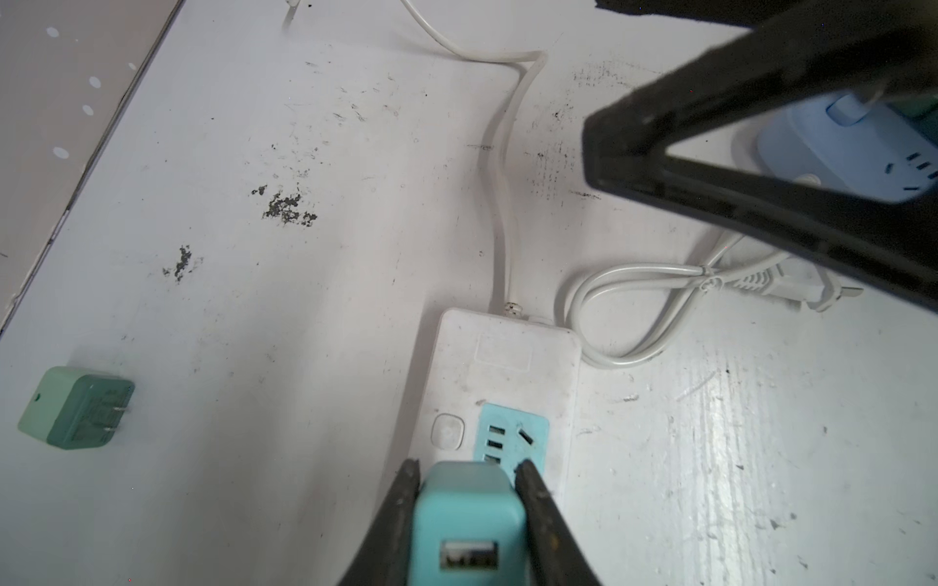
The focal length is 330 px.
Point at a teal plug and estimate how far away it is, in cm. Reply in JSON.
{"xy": [470, 519], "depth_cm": 7.1}
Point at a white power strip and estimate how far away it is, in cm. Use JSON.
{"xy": [503, 361], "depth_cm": 17.5}
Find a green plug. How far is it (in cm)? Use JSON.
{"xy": [79, 399], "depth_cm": 20.9}
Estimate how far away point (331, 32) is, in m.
0.320
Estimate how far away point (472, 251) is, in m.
0.229
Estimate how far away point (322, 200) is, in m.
0.261
